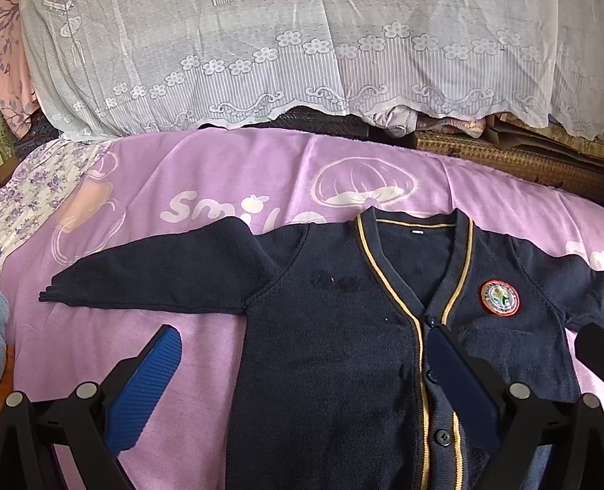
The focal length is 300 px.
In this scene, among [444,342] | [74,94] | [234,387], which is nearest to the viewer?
[444,342]

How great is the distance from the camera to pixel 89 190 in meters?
0.482

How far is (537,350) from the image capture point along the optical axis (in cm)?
22.0

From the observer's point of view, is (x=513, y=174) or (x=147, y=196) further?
(x=513, y=174)

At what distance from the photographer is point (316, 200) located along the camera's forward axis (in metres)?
0.426

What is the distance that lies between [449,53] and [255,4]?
0.397 m

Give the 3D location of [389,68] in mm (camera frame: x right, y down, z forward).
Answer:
(174, -350, 497)

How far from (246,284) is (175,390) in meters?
0.132

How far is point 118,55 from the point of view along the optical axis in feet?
1.720

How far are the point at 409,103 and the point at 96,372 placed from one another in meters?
0.666

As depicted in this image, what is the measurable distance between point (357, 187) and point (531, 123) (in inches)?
16.21

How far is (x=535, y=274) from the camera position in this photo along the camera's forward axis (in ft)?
0.960

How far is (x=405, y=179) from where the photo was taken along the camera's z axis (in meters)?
0.424

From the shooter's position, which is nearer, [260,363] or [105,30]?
[260,363]

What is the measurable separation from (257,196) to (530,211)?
0.423m

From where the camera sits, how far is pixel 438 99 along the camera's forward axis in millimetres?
498

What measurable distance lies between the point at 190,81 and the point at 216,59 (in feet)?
0.281

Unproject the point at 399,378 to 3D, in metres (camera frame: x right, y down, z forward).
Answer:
(0.084, 0.115, 0.229)

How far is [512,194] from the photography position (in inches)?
15.11

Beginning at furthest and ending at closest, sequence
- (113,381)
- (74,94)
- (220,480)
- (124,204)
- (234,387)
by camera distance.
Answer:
(74,94) > (124,204) > (234,387) > (220,480) > (113,381)

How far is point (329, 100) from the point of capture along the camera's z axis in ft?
1.913

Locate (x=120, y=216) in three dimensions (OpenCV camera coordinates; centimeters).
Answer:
(-28.3, -4.5, 40.4)

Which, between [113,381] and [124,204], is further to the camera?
[124,204]
